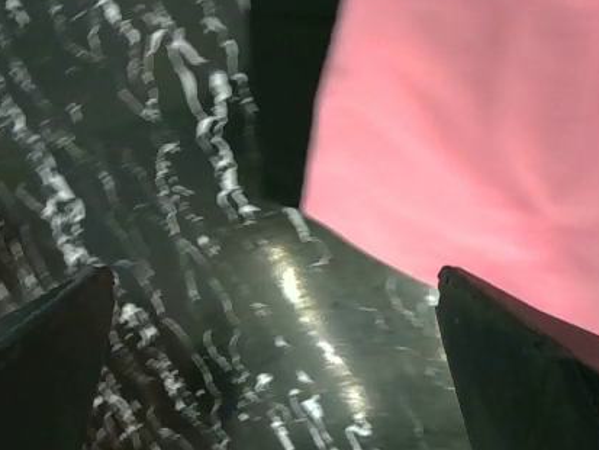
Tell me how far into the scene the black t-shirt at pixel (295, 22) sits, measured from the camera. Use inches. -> 12.4
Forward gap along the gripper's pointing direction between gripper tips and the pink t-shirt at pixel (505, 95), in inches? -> 4.4
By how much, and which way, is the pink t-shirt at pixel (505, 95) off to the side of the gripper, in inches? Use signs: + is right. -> 4.0
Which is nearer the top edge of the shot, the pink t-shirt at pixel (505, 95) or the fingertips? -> the pink t-shirt at pixel (505, 95)
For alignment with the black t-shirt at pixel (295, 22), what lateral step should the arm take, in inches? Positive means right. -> 0.5
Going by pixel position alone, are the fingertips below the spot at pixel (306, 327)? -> no
